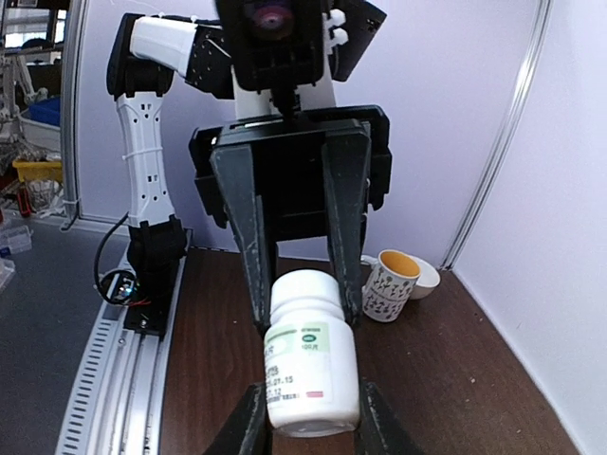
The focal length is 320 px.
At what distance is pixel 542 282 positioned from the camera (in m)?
0.586

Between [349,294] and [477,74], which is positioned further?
[477,74]

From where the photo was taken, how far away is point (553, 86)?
58.1 centimetres

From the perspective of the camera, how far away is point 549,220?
1.938 ft

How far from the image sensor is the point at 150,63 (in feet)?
1.230

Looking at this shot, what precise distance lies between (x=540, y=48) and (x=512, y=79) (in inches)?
5.05

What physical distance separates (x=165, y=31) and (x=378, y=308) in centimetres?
56.2

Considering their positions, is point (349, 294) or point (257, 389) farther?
point (349, 294)

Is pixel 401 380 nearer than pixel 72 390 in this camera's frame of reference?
No

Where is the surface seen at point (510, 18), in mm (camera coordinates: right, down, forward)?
(506, -516, 576)

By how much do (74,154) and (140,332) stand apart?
419 millimetres

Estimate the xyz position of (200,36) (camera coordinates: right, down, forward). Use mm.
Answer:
(-104, -182, 263)

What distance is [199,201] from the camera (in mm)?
681

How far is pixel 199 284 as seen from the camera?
57.2 cm

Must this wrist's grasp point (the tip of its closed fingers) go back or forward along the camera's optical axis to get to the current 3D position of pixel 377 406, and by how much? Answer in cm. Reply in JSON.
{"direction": "back", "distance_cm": 1.7}

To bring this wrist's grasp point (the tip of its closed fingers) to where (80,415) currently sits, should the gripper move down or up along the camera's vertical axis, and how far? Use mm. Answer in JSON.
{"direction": "down", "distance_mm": 185}

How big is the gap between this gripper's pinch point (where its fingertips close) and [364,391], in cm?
1.9

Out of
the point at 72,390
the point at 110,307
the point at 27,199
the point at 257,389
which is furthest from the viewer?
the point at 27,199

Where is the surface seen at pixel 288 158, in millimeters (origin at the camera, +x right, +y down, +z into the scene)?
(-9, -31, 147)

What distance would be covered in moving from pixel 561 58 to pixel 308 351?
0.896m

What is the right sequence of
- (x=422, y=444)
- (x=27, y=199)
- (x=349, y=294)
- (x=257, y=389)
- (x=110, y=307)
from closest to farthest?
(x=257, y=389)
(x=349, y=294)
(x=422, y=444)
(x=110, y=307)
(x=27, y=199)

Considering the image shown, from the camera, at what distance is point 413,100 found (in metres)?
0.652

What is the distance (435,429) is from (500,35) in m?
0.852

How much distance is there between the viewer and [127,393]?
339mm

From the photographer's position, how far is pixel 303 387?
0.249ft

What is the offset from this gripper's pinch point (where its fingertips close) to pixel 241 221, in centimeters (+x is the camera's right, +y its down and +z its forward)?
(-2.7, -5.6, 2.7)

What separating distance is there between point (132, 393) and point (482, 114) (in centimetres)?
91.3
